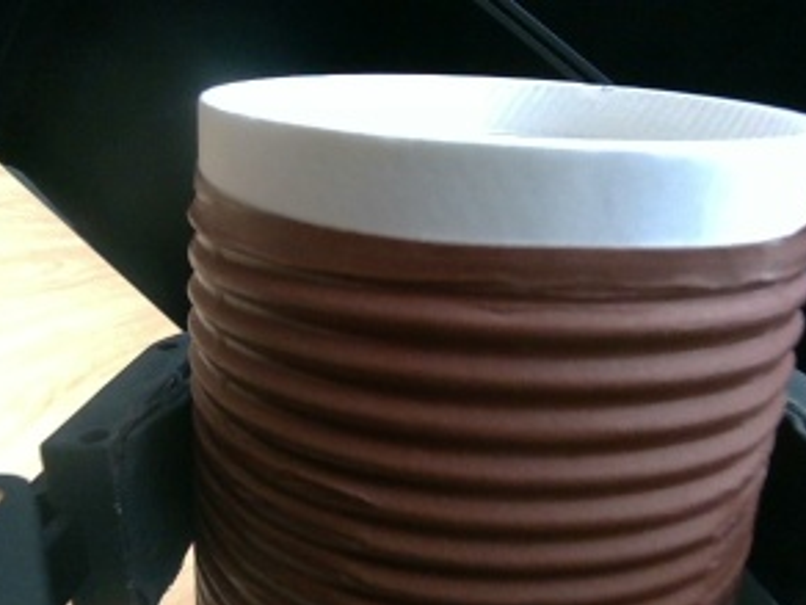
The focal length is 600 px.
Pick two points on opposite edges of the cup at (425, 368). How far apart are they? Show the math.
Physical size ≈ 5.9 cm
Endpoints: (194, 368), (790, 368)
Size in the image = 790 - 194 = 596 px
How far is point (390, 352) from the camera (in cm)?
4.8
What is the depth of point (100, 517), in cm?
6.6
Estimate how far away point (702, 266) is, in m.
0.05
